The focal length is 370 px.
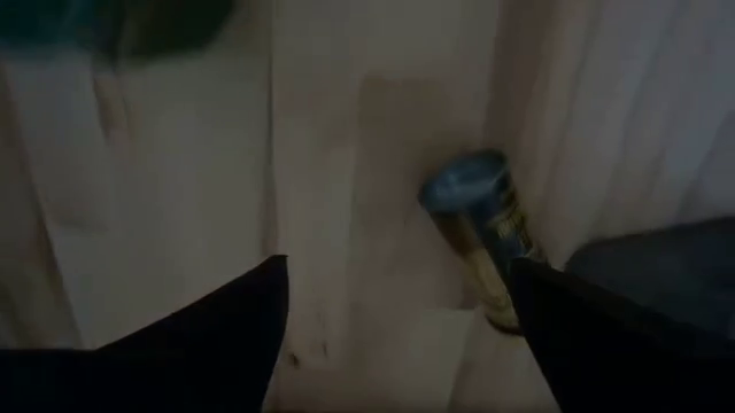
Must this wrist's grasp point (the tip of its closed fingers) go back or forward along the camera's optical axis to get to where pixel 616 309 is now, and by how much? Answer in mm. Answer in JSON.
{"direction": "back", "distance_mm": 36}

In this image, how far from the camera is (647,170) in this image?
8.67 inches

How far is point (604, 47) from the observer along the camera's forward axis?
7.49 inches

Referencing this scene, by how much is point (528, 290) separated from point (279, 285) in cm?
6.4

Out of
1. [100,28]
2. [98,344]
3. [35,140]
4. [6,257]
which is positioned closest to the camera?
[100,28]

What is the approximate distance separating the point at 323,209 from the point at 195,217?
3.04 inches

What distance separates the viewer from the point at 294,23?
0.182m

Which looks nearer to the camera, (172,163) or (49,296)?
(172,163)

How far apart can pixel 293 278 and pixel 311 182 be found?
6.9 centimetres

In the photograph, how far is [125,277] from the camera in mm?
241

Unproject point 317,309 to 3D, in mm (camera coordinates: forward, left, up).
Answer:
(258, 36, -70)

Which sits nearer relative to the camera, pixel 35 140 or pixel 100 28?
pixel 100 28

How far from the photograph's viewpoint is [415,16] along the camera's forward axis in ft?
0.598

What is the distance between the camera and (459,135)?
0.684 feet

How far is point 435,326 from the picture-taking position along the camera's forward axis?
0.268 meters

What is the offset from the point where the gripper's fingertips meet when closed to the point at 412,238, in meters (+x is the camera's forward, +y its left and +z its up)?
(0.127, -0.016, 0.000)

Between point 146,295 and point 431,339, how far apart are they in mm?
199

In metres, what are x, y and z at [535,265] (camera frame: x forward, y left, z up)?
(0.100, -0.044, -0.015)

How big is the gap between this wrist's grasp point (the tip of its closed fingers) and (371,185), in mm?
115

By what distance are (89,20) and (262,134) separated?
9.6 cm

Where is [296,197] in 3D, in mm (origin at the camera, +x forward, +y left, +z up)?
(222, 43, 6)

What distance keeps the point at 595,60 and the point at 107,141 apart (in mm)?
265

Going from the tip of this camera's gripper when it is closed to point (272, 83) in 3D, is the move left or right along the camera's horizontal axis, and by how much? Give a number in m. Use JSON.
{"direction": "left", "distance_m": 0.061}

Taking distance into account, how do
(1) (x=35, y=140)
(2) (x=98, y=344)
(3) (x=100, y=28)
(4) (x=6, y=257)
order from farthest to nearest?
(2) (x=98, y=344) > (4) (x=6, y=257) > (1) (x=35, y=140) > (3) (x=100, y=28)

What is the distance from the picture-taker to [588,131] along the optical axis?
209 mm

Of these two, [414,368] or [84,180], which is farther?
[414,368]

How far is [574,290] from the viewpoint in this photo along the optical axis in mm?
82
